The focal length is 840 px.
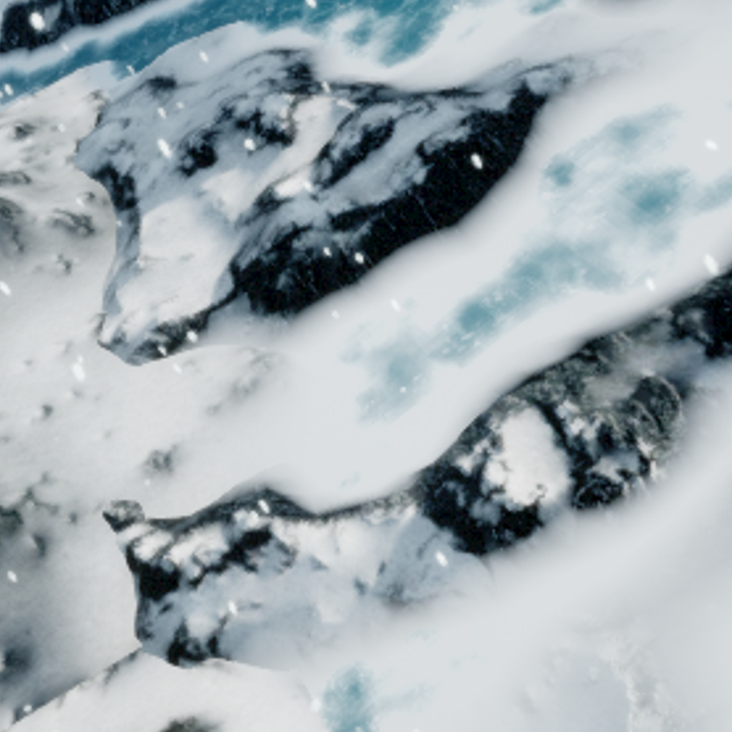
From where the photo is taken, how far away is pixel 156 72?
987 centimetres

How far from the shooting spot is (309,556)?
5132 millimetres

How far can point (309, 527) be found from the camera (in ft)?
17.2

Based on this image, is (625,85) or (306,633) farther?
(625,85)

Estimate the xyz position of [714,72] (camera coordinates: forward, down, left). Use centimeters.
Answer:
(654, -195, -240)

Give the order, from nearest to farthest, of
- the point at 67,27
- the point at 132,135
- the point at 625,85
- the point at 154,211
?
1. the point at 625,85
2. the point at 154,211
3. the point at 132,135
4. the point at 67,27

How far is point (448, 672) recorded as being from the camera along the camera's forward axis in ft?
15.5

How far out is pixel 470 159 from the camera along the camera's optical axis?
6.54 meters

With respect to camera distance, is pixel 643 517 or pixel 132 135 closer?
pixel 643 517

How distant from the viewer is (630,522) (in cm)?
470

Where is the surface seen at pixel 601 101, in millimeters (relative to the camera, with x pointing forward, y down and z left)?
(6770, -1847, -1692)

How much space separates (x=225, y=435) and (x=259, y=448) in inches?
12.8

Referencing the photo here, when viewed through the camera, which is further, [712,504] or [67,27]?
[67,27]

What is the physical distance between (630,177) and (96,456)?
4.40 m

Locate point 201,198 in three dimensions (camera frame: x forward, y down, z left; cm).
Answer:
(796, -144, 152)

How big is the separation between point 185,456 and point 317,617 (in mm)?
1838

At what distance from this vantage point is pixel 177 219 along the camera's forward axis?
313 inches

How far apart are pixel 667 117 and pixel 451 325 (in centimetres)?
208

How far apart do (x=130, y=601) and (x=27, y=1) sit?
9.55m

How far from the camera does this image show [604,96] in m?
6.77

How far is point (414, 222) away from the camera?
21.5 feet

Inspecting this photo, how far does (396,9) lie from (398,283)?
3714 millimetres

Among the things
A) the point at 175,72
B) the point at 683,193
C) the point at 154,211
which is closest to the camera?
the point at 683,193
